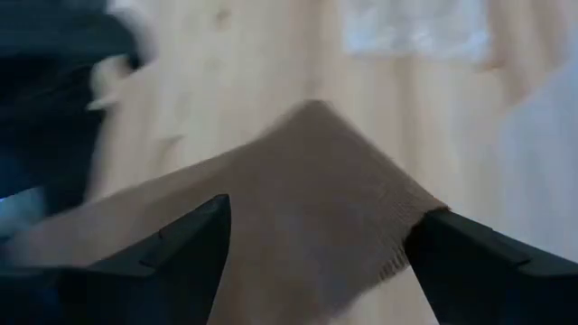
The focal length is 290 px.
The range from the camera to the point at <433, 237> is 83 millimeters.
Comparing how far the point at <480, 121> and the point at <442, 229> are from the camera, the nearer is the point at <442, 229>.
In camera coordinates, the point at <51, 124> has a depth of 145 millimeters.
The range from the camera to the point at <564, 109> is 300 millimeters.
